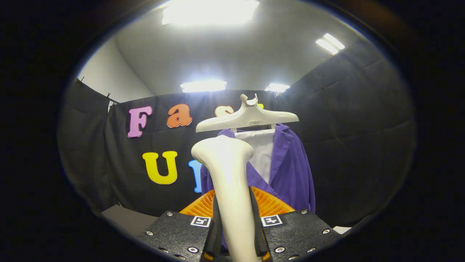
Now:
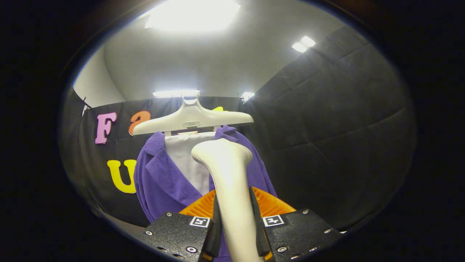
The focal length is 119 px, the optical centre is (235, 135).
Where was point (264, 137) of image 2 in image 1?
[298, 131]
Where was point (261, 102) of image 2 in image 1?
[293, 97]
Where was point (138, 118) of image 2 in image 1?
[177, 110]
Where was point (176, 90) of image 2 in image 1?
[205, 82]
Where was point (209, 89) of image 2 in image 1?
[240, 82]
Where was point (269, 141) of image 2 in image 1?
[302, 134]
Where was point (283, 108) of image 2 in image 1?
[316, 106]
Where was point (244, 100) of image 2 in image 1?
[276, 94]
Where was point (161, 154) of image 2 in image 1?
hidden
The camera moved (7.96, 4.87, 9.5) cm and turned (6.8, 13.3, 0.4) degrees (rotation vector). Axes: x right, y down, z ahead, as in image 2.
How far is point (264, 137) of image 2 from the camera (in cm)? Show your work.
Match in image 1: (298, 131)
Lens distortion: too large to triangulate
Depth ≈ 87.0 cm
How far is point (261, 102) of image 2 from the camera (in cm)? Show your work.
Match in image 1: (293, 97)
Lens distortion: too large to triangulate
Depth ≈ 91.3 cm
